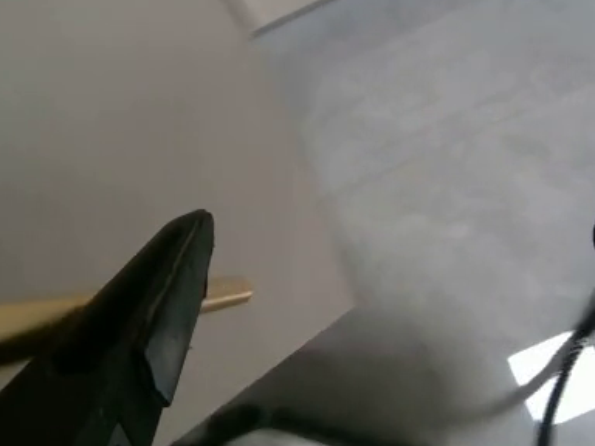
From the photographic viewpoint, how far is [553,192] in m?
0.67

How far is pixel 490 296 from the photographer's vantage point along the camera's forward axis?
26.83 inches

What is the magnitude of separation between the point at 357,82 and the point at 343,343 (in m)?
0.38

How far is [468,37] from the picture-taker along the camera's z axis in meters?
0.70

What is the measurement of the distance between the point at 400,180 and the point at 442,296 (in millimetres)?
178

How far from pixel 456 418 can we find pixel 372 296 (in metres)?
0.21

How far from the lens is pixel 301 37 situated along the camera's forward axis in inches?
29.22

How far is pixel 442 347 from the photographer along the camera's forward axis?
69.6 cm

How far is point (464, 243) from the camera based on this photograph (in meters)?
0.70

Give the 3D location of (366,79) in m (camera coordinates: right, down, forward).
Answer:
(0.101, -0.207, 0.729)

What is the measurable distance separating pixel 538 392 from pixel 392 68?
501 millimetres

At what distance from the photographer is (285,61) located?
74.7 cm

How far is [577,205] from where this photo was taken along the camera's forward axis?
65.7cm

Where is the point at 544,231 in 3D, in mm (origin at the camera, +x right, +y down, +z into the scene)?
(345, 12, 667)

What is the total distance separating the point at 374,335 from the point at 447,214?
0.20m

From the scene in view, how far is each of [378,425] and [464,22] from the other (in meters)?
0.59

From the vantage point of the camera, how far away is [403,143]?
2.377ft

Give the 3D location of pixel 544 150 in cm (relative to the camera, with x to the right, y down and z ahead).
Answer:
(34.8, -10.2, 67.5)
